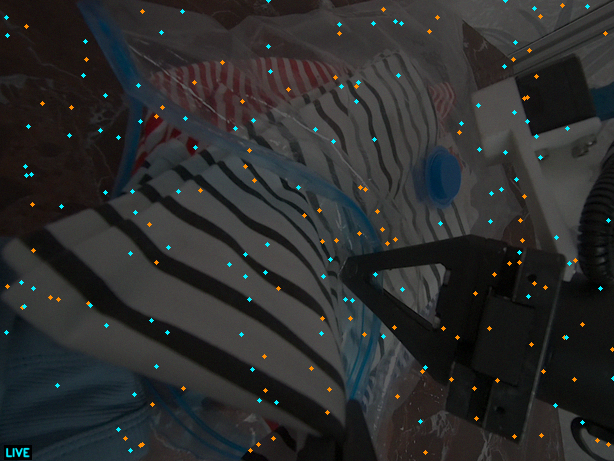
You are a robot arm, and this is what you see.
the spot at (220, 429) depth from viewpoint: 188 mm.
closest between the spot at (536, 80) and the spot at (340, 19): The spot at (536, 80).
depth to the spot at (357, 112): 246 mm.
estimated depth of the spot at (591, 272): 119 mm.
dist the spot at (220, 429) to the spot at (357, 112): 218 mm.
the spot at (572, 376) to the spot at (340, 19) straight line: 298 mm.
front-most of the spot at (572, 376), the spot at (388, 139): The spot at (572, 376).
